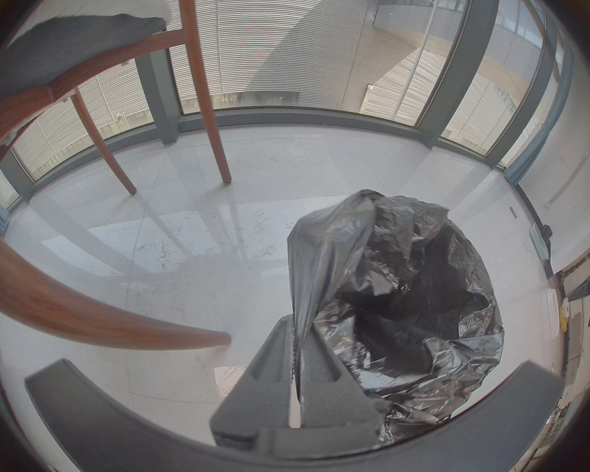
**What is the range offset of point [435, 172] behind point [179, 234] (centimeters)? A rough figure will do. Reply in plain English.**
The range offset of point [435, 172] beyond point [179, 234] is 33 centimeters.

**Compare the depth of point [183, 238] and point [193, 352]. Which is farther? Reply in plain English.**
Comparing point [193, 352] and point [183, 238], the more distant object is point [183, 238].

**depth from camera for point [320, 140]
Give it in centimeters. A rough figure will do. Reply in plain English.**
From where the picture was taken, point [320, 140] is about 66 centimeters away.

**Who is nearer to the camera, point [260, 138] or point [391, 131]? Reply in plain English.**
Between point [260, 138] and point [391, 131], the lens is nearest to point [260, 138].

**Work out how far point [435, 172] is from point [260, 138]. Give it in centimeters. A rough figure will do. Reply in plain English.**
distance from point [435, 172] to point [260, 138] is roughly 89 centimeters

